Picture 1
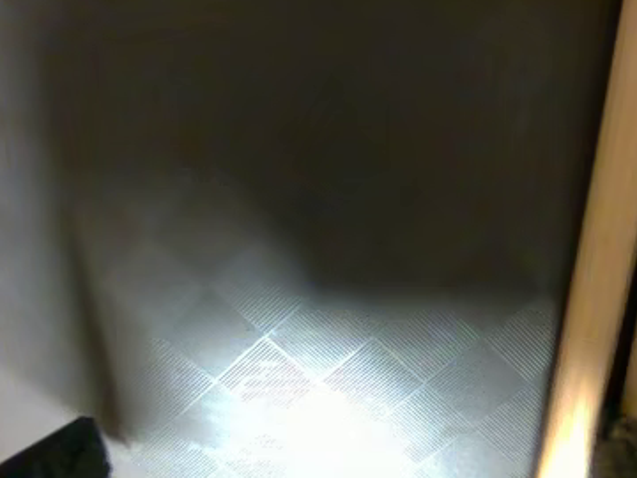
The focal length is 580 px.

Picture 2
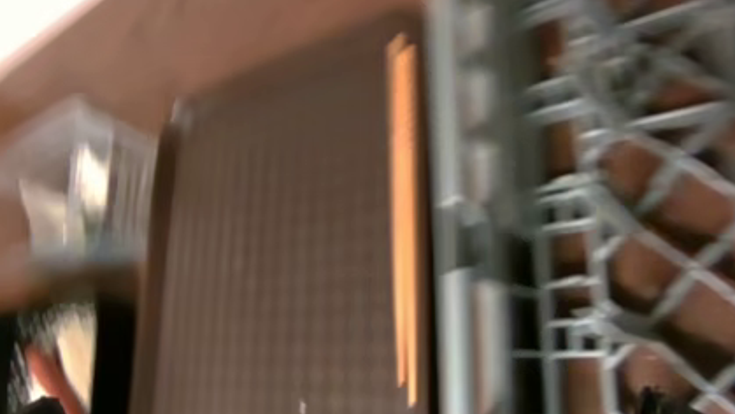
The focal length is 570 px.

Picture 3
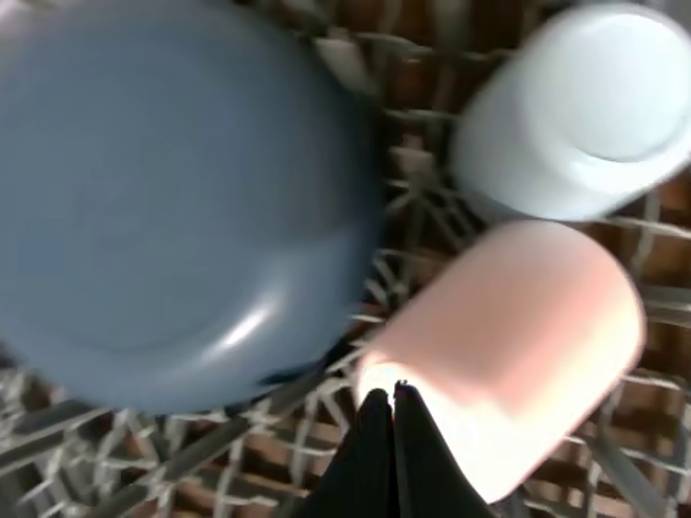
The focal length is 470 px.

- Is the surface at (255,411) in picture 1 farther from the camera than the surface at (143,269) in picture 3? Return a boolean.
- False
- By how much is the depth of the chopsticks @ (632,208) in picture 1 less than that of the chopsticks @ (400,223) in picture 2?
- 29.8 cm
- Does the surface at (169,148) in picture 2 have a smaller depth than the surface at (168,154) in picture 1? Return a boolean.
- False
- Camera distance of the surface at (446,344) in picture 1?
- Around 9.6 cm
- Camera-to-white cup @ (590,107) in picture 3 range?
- Around 13.4 cm
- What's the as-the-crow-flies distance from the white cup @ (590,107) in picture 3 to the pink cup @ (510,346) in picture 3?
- Around 7.6 cm
